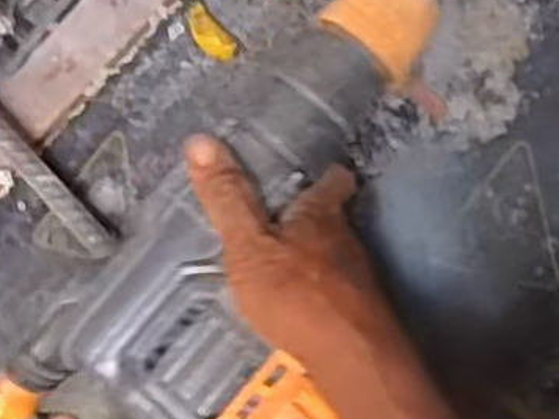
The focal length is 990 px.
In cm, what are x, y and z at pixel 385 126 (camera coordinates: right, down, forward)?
(6.7, -5.3, 62.8)

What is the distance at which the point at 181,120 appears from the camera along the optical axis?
2.151 ft

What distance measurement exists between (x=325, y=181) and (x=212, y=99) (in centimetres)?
16.6

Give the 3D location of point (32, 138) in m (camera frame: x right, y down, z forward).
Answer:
(-0.169, -0.048, 0.673)

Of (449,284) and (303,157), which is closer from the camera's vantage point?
(303,157)

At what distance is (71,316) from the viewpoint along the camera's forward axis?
49.2cm

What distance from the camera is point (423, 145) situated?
0.624 metres

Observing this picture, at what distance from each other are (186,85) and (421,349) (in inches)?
8.97

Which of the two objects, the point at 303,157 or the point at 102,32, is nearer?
the point at 303,157

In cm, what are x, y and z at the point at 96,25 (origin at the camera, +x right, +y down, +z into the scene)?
(-12.5, -12.6, 67.3)

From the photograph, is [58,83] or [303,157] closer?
[303,157]

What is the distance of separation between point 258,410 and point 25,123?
30.1 centimetres

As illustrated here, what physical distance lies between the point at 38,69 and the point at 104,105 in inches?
2.23

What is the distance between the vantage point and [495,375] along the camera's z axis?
0.615 m

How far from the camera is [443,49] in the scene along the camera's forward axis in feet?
2.044

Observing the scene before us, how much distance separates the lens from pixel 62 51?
67.7 centimetres

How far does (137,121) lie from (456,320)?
0.798 ft

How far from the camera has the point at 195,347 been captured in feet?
1.575

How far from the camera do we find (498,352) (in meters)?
0.616

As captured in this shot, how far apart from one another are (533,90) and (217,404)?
0.286 meters

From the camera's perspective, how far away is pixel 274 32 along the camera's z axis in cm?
64.7
